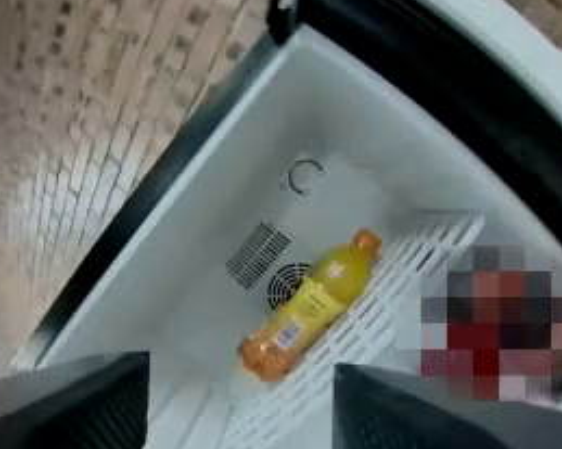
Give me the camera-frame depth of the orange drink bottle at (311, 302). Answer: 36.5cm
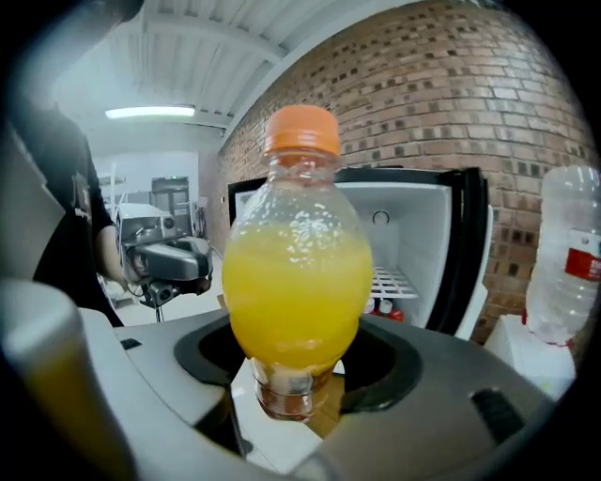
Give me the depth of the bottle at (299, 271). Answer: 4.4cm
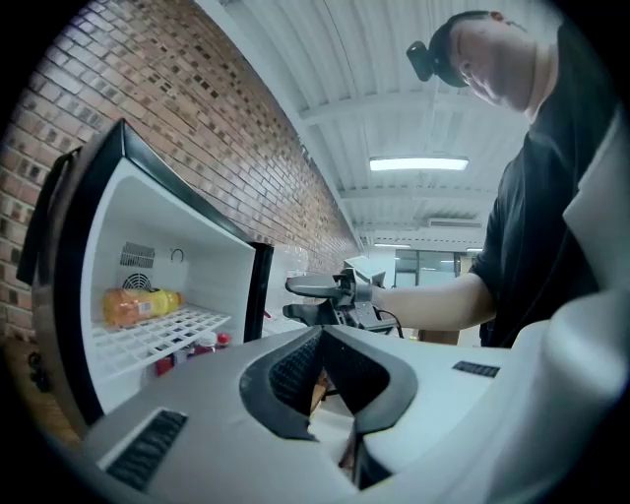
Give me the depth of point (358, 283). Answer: 23.1cm
